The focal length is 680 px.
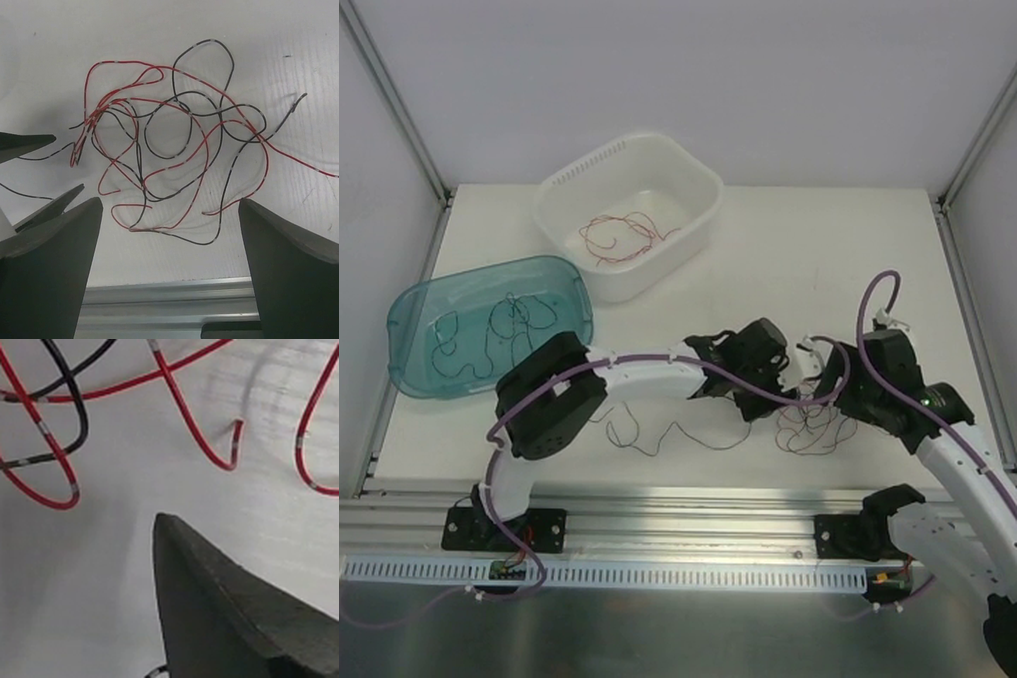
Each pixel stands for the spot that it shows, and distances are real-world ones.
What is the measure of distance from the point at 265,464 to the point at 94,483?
0.136 ft

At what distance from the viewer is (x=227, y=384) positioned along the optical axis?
161 millimetres

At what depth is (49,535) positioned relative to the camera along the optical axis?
16.6cm

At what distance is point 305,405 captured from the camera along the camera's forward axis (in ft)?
0.542

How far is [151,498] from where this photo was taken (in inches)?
6.57

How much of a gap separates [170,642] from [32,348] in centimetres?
7.2

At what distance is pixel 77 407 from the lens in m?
0.158

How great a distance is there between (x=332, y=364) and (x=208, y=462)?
0.036 m

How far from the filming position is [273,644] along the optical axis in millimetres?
83

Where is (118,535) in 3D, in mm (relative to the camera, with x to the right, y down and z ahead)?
(-14, 7, 168)

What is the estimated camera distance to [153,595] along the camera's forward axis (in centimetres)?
17.4

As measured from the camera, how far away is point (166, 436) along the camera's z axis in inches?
6.42

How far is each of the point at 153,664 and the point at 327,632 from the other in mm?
98

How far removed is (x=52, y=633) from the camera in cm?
17.3

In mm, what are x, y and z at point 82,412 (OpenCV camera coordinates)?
(-21, -22, 158)

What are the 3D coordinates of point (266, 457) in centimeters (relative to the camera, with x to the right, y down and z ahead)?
(2.2, -1.2, 16.8)
